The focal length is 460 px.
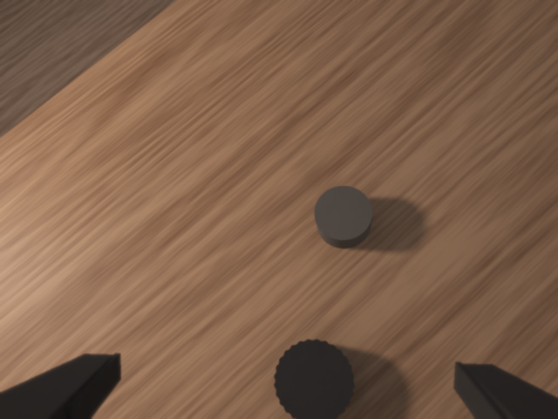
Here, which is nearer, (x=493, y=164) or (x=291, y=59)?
(x=493, y=164)

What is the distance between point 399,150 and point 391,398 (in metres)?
0.16

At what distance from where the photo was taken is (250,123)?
34.3cm

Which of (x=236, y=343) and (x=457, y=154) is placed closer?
(x=236, y=343)

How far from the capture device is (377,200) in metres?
0.31

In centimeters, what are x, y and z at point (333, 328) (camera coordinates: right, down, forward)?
(3.4, 7.3, 28.5)

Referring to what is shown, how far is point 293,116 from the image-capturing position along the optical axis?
1.115ft

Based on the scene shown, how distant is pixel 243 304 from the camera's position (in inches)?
11.75

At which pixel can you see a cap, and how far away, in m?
(314, 381), 0.259 m

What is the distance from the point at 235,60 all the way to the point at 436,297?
0.23 meters

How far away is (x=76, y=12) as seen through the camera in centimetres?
143.7

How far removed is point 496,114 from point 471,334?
0.15m

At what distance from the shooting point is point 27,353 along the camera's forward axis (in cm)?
30.9

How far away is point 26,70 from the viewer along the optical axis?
4.553 feet

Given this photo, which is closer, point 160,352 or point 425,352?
point 425,352

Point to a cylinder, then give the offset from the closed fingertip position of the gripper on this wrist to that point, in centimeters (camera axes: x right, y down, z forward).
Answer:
(343,216), offset (3.8, -3.5, 17.2)

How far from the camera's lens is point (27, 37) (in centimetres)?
143.2

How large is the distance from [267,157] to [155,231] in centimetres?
9.5

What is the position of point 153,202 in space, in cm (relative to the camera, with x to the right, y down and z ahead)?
(-9.1, -0.5, 33.3)
